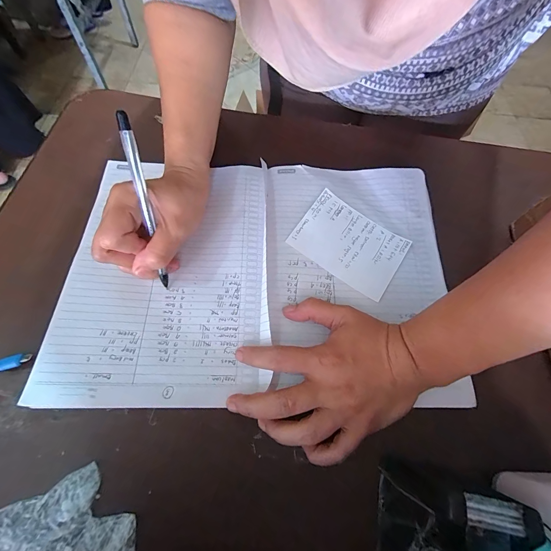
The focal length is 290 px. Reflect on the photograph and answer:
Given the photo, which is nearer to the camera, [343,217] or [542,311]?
[542,311]

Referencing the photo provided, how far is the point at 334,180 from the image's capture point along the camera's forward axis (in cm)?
32.0

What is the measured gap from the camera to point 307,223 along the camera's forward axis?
0.952 ft

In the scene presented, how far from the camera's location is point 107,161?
312 mm

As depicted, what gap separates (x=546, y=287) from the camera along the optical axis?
0.484 ft

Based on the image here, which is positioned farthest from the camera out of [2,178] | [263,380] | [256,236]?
[2,178]

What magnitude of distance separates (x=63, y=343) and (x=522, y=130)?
2437 millimetres

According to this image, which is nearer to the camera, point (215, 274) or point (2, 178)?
point (215, 274)

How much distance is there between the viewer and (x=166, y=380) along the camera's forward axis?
0.229m

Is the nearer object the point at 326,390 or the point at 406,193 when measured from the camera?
the point at 326,390

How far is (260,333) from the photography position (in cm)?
24.5

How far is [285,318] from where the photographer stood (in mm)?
256

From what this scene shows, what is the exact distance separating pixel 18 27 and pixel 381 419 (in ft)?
8.142

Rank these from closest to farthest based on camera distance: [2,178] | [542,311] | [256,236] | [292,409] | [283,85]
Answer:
1. [542,311]
2. [292,409]
3. [256,236]
4. [283,85]
5. [2,178]

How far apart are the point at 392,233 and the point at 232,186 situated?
175mm

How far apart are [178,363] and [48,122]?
169.2cm

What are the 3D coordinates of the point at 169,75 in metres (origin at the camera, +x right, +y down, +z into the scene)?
(-0.099, -0.188, 0.270)

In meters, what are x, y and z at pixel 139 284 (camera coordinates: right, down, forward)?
(-0.124, 0.009, 0.263)

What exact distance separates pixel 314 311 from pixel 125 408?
0.538ft

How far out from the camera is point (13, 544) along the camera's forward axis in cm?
17.6

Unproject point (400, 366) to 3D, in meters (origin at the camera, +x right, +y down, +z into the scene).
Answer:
(0.093, 0.068, 0.215)

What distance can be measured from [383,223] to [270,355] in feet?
0.605

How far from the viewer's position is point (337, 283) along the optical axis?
0.275m
